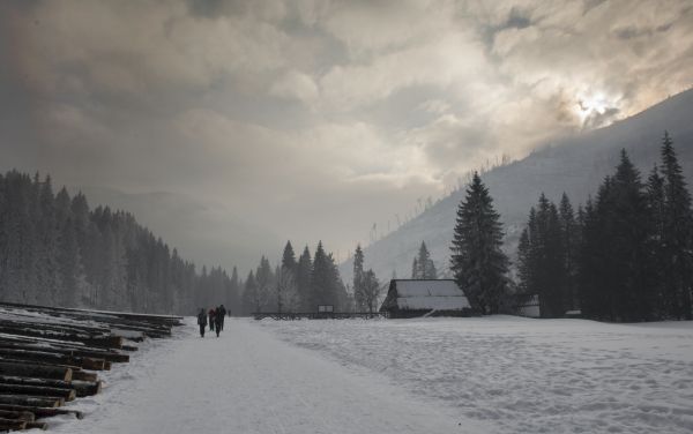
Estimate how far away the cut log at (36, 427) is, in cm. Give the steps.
Edge pixels: (26, 426), (48, 427)
Actual size ≈ 31.5 cm
Size in the image = √((48 − 26)² + (427 − 426)²) = 22 px
Focal length ≈ 430 px
Depth = focal length × actual size ÷ size in the image = 430 × 31.5 ÷ 22 = 615.7 cm
